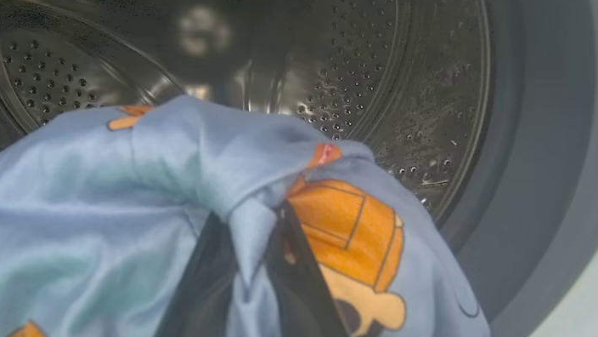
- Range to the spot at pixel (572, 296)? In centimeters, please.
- roughly 19 cm
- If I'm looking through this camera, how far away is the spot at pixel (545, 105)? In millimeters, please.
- roughly 145 mm
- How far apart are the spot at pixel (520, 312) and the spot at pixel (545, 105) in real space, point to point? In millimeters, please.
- roughly 88 mm
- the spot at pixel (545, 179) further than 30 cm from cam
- no
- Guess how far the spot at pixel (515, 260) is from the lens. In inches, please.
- roughly 7 in
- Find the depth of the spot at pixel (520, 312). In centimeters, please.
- roughly 18 cm
